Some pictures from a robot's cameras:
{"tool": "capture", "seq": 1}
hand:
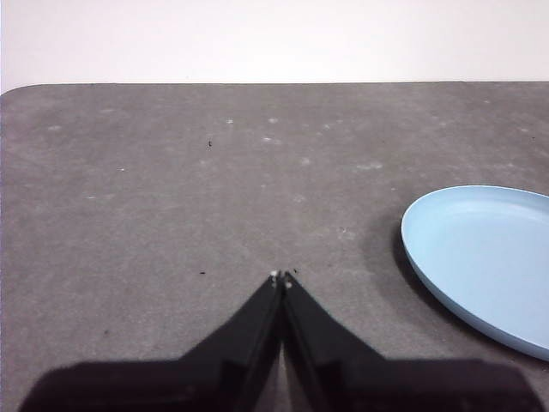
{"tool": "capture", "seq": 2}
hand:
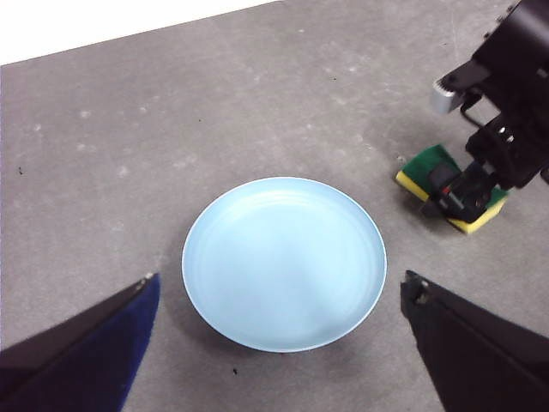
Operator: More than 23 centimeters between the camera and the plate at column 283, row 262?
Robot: yes
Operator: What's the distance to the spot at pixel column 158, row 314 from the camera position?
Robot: approx. 36.9 centimeters
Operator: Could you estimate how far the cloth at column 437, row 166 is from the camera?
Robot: approx. 40.4 centimeters
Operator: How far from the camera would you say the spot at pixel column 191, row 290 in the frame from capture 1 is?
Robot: approx. 28.4 centimeters
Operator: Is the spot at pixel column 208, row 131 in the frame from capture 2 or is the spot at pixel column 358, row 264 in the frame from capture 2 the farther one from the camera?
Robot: the spot at pixel column 208, row 131 in the frame from capture 2
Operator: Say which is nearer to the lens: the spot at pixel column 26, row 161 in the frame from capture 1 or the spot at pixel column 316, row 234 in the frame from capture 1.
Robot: the spot at pixel column 316, row 234 in the frame from capture 1
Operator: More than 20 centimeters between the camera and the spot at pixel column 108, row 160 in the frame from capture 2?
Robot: yes
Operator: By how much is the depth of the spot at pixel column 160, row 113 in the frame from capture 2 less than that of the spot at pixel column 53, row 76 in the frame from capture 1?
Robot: 12.3 centimeters
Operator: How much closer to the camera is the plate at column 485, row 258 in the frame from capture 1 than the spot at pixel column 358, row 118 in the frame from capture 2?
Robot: 23.5 centimeters
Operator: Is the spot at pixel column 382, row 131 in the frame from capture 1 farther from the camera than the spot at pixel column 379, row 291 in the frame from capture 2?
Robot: yes
